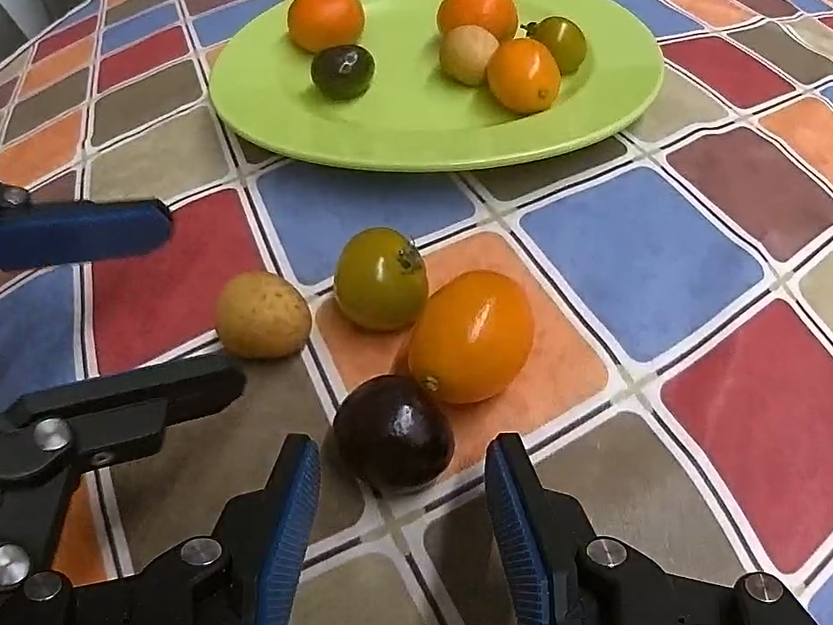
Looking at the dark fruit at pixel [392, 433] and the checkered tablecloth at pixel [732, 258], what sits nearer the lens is the dark fruit.
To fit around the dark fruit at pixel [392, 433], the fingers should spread 3 cm.
